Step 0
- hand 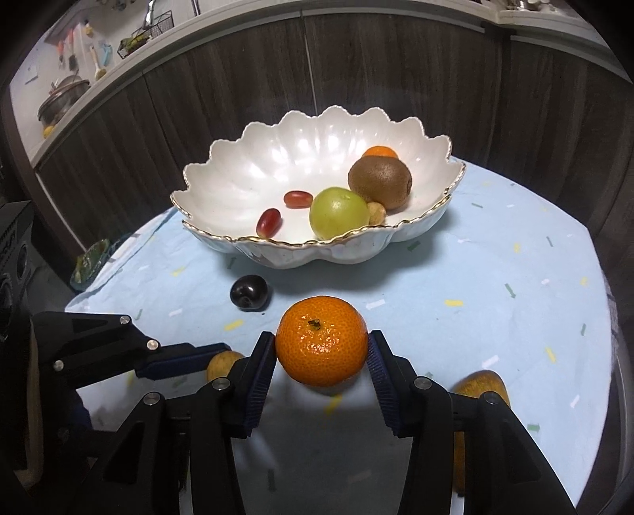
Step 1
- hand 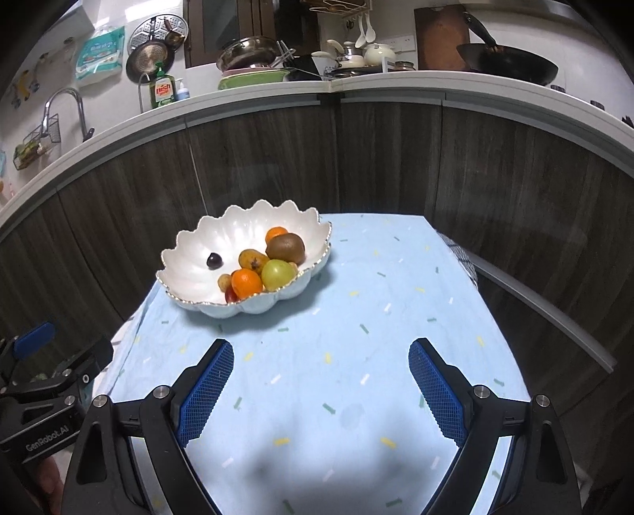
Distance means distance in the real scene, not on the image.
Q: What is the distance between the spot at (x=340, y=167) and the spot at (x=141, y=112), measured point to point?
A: roughly 86.4 cm
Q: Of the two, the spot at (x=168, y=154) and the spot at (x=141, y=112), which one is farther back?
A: the spot at (x=141, y=112)
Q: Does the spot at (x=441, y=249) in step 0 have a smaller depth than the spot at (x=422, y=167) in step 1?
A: yep
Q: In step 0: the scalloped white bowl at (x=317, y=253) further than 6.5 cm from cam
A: yep
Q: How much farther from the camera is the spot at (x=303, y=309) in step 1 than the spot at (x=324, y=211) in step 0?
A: 15.1 cm
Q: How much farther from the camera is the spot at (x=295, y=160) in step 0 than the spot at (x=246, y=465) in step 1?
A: 14.5 cm
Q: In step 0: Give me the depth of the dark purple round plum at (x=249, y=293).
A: roughly 17.3 cm
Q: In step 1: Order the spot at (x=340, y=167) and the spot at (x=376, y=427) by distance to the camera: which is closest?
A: the spot at (x=376, y=427)
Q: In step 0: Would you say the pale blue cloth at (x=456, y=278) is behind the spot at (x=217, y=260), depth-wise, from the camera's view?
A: nope
